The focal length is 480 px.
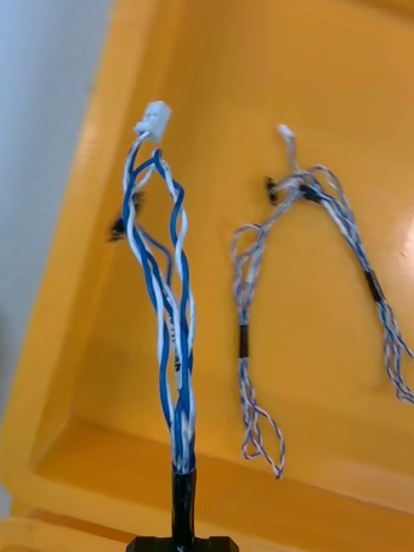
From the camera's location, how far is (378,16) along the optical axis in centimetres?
26.8

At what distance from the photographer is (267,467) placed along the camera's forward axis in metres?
0.28

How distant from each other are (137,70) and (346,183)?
132 millimetres

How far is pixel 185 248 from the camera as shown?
0.27 m

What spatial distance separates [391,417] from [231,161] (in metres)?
0.18

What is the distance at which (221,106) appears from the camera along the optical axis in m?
0.27

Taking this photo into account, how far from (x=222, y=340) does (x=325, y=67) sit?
159mm

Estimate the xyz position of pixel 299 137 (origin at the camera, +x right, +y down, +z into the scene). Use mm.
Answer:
(50, -75, 271)

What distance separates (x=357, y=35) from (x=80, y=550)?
0.977 ft

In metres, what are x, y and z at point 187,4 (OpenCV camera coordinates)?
(-0.010, -0.141, 0.260)

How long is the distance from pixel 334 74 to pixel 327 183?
0.06 metres

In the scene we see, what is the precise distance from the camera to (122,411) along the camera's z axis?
0.28 metres

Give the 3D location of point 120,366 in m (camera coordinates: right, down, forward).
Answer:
(-0.050, 0.053, 0.275)

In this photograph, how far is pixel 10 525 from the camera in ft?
0.69

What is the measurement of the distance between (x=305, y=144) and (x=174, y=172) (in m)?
0.07

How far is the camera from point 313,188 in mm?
269

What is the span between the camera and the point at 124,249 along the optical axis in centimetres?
27.0

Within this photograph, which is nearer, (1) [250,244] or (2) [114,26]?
(2) [114,26]

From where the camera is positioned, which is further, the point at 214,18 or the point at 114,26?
the point at 214,18

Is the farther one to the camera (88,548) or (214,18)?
(214,18)

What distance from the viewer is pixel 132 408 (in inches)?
10.91
